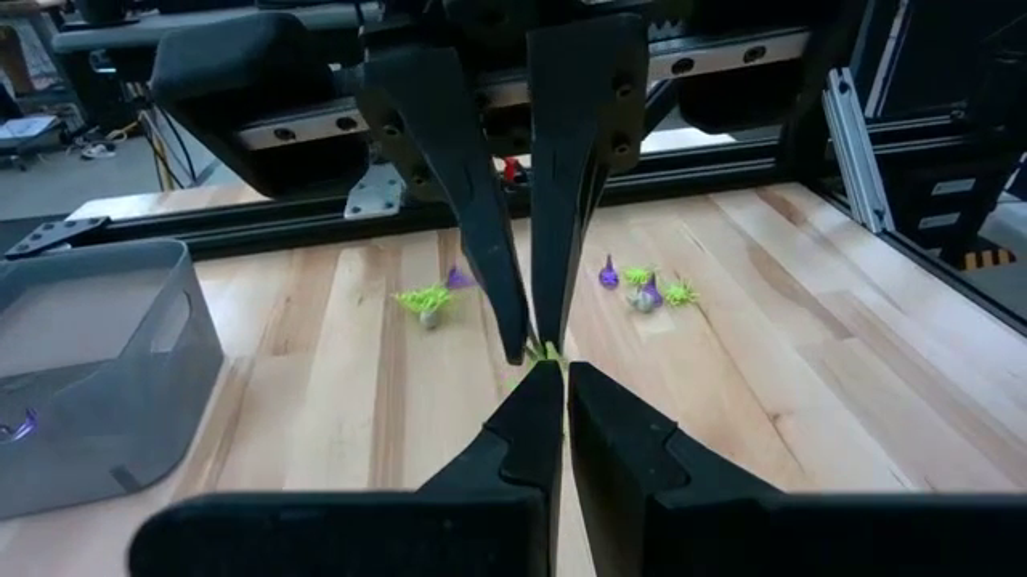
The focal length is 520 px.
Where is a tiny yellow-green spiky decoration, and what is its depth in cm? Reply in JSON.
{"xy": [422, 302], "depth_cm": 37.4}
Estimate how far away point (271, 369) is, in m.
0.344
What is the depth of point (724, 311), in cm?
36.1
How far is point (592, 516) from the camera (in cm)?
8.3
